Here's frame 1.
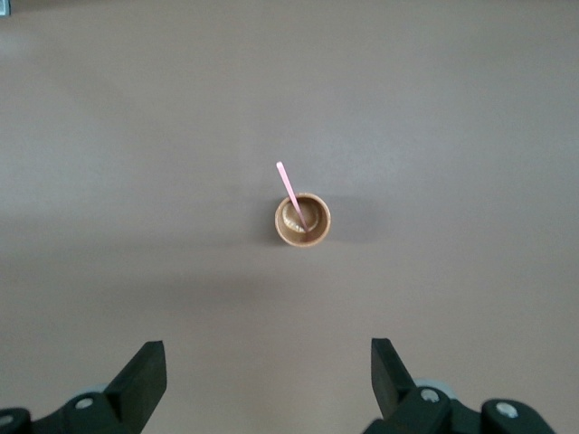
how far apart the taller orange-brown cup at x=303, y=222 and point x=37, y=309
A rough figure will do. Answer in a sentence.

Measured in 3D, the distance from the taller orange-brown cup at x=303, y=222 to point x=37, y=309 is 21 in.

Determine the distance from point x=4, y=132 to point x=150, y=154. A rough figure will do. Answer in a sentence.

The vector from point x=4, y=132 to point x=150, y=154 has a length of 11 in.

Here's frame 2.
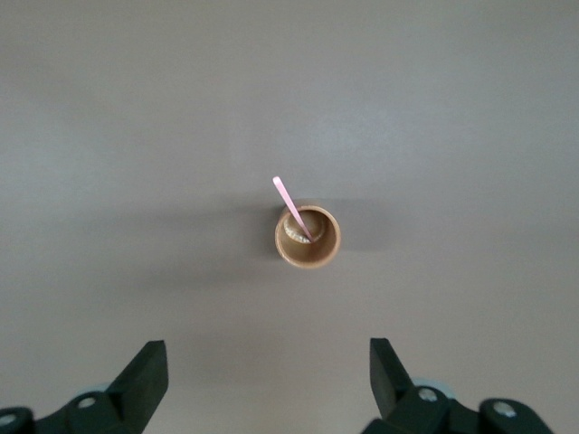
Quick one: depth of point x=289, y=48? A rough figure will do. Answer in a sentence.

Measured from the camera, point x=289, y=48 is 21 in away.

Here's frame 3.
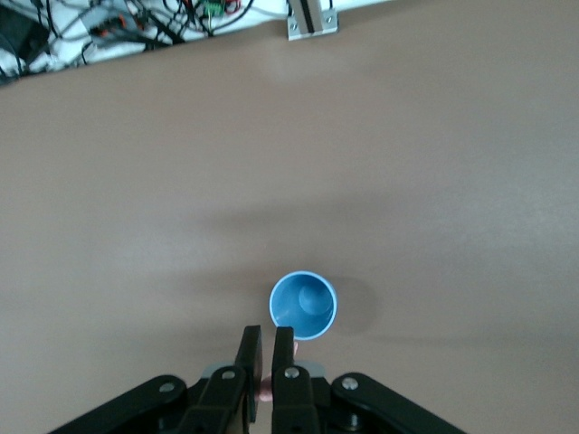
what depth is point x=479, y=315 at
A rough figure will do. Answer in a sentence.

From the viewpoint of this photo, point x=479, y=315 is 18 in away.

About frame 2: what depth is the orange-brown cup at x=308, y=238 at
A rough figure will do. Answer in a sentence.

The distance between the lens and the orange-brown cup at x=308, y=238 is 22 in.

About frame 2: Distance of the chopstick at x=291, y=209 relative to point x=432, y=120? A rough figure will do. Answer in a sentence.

The straight-line distance between point x=432, y=120 and the chopstick at x=291, y=209 is 11 in.

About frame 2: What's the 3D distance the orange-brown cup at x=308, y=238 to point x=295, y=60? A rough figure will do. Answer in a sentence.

Between the orange-brown cup at x=308, y=238 and point x=295, y=60, the distance is 11 in.

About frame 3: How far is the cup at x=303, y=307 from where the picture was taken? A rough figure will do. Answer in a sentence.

The distance from the camera to the cup at x=303, y=307 comes out to 20 in.

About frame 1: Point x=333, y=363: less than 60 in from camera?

Yes.

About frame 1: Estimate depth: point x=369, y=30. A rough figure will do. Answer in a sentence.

The photo places point x=369, y=30 at a depth of 24 in.

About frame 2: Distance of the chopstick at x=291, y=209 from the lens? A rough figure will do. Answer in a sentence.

From where the picture was taken, the chopstick at x=291, y=209 is about 17 in away.

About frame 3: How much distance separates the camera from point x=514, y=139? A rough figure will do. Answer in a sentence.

Point x=514, y=139 lies at roughly 19 in from the camera.

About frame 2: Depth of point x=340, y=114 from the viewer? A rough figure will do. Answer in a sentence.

Seen from the camera, point x=340, y=114 lies at a depth of 21 in.

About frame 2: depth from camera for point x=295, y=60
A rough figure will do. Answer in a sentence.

From where the picture was taken, point x=295, y=60 is about 21 in away.

